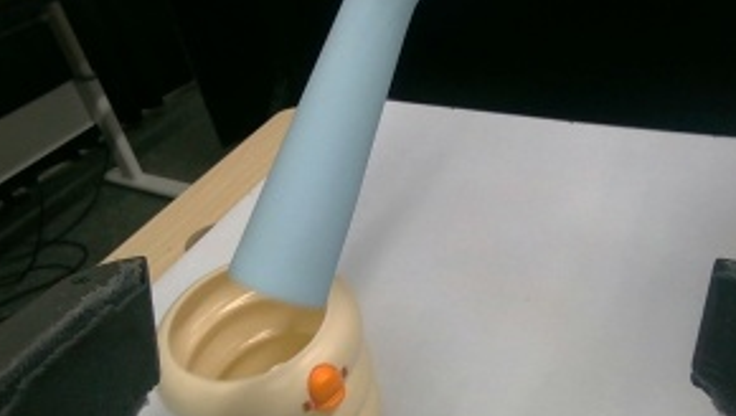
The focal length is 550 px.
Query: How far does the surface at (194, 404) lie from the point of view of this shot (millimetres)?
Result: ~234 millimetres
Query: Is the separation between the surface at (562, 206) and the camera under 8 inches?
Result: no
